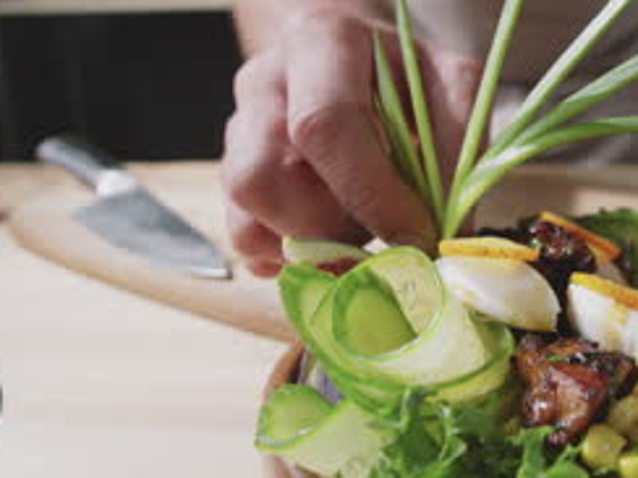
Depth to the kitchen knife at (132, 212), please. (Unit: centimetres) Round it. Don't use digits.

sixty-three centimetres

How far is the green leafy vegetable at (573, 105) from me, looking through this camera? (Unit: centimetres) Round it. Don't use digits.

forty-four centimetres

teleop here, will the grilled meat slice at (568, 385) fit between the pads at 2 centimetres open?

no

